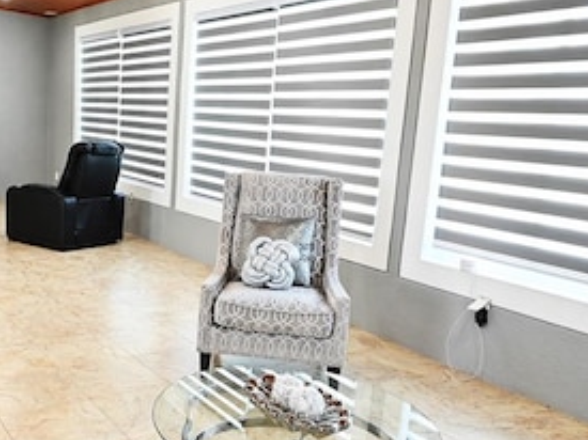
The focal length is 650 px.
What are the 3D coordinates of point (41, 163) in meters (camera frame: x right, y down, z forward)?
(-3.65, -0.82, 8.91)

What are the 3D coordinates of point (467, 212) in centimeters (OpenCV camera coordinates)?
(94, -4, 377)

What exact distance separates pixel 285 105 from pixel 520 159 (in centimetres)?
196

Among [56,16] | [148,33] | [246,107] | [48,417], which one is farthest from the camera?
[56,16]

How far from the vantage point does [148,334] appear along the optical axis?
3.86 m

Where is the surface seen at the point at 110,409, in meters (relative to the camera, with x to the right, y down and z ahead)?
(-0.84, 0.86, 2.82)

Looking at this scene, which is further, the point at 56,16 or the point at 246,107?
the point at 56,16

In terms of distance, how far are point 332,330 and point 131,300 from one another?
191 centimetres

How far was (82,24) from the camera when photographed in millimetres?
7706

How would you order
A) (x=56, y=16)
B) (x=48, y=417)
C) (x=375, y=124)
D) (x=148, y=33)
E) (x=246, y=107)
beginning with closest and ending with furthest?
(x=48, y=417) → (x=375, y=124) → (x=246, y=107) → (x=148, y=33) → (x=56, y=16)

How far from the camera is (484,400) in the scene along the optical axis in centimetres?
339

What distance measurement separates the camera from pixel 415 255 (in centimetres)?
398

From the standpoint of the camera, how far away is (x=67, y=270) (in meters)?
5.18

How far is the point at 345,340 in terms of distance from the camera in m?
3.19

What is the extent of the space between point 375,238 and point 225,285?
1.21 m

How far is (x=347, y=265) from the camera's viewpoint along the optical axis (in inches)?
174

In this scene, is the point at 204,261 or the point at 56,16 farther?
the point at 56,16

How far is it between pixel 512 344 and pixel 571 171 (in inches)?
36.3

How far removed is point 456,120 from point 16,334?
2.82 metres

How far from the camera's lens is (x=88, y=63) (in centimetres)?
775

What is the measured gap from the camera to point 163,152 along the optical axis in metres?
6.38

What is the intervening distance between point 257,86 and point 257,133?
1.22 ft

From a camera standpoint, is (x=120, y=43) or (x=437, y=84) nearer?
(x=437, y=84)
